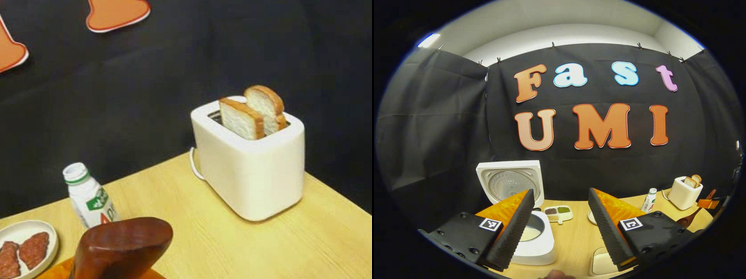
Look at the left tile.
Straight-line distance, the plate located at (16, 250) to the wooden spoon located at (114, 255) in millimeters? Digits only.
546

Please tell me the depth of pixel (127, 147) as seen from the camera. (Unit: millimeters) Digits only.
732

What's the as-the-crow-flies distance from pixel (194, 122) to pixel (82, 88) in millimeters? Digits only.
295

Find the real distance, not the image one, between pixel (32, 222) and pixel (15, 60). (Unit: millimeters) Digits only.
421

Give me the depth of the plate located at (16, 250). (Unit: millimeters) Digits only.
469

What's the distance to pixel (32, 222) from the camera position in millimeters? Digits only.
529

